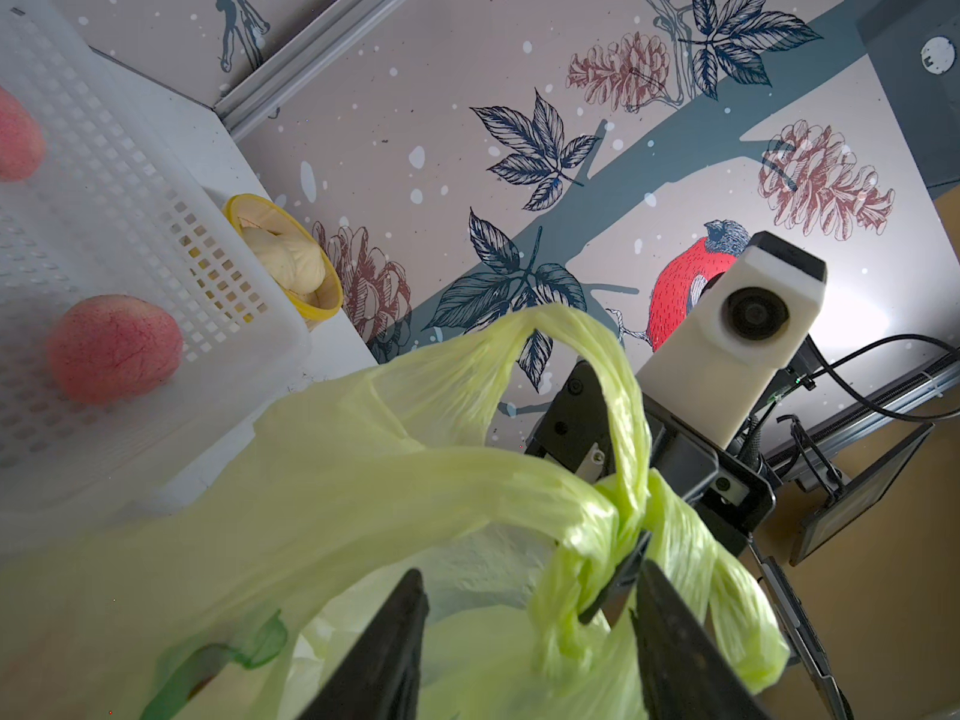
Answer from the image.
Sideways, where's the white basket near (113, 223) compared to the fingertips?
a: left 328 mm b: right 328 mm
a
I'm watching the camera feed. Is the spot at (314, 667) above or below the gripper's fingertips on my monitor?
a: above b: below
b
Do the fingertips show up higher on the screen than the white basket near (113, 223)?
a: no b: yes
a
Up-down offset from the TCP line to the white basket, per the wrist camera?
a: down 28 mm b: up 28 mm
b
